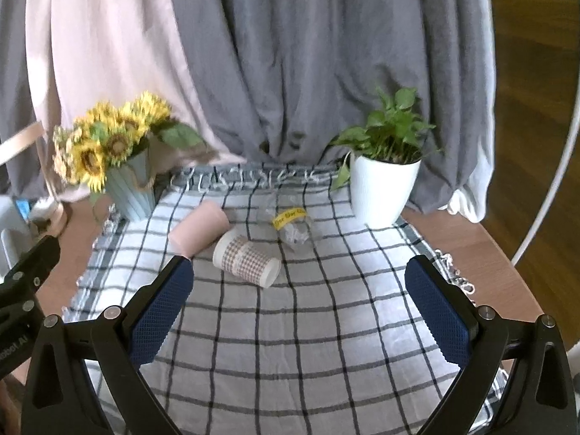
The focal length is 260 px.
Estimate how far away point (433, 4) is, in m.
0.353
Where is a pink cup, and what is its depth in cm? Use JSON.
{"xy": [207, 222], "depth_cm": 45.5}
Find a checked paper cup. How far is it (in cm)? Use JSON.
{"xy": [237, 256], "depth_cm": 38.2}
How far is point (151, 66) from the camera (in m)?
0.468
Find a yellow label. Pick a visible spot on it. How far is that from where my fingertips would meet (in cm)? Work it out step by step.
Where the fingertips would meet: pixel (300, 254), depth ~ 12.9 cm
Yellow label: pixel (286, 217), depth ~ 45.1 cm
Ahead = object depth - fingertip depth = 45.1 - 12.9 = 32.2 cm
Right of the fingertips ~ -2.1 cm
Down from the fingertips ~ 2.2 cm
Straight-line distance = sqrt(ahead**2 + right**2 + down**2) = sqrt(32.2**2 + (-2.1)**2 + 2.2**2) = 32.3 cm
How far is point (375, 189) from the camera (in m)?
0.467
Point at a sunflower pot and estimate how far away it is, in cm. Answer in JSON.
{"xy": [128, 184], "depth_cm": 46.8}
